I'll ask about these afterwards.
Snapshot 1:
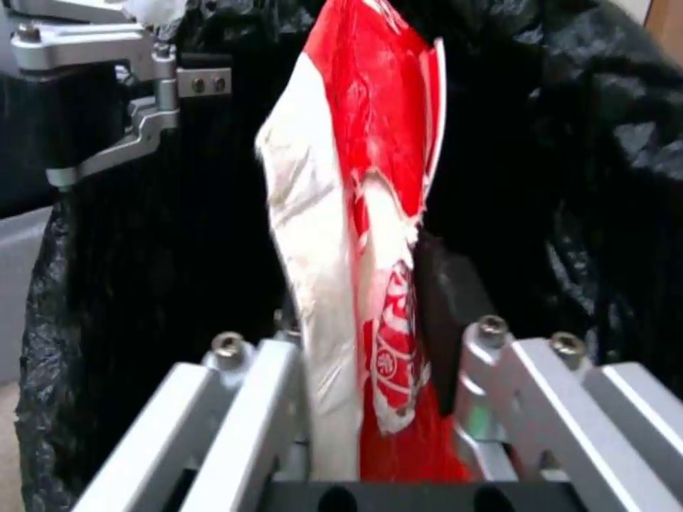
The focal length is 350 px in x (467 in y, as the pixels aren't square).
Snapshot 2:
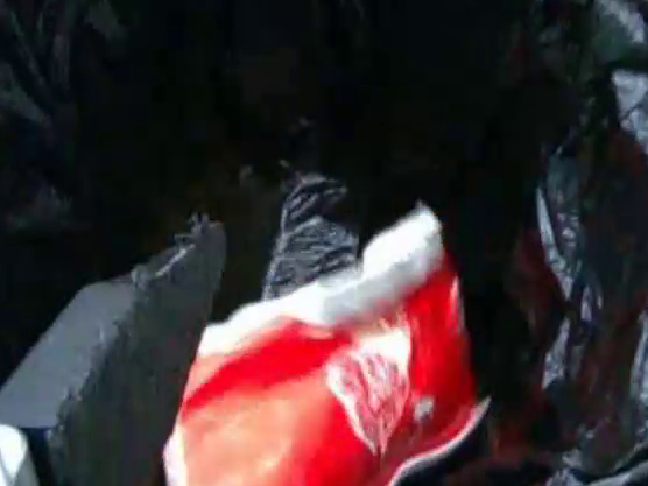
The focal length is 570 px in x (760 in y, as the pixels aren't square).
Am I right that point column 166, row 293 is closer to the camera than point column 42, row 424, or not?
No
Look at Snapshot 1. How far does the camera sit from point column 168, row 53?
16.3 cm
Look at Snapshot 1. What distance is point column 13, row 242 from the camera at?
44.7 cm
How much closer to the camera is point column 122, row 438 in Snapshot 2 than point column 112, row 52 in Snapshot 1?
4.8 cm
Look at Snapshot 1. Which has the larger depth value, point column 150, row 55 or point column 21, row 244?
Point column 21, row 244
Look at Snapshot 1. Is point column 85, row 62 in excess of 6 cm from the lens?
Yes
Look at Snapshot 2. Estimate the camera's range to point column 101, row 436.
8.5 cm
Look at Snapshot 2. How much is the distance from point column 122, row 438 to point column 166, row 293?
2.1 cm
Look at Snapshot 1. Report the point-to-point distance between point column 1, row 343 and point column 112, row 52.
54.9 cm
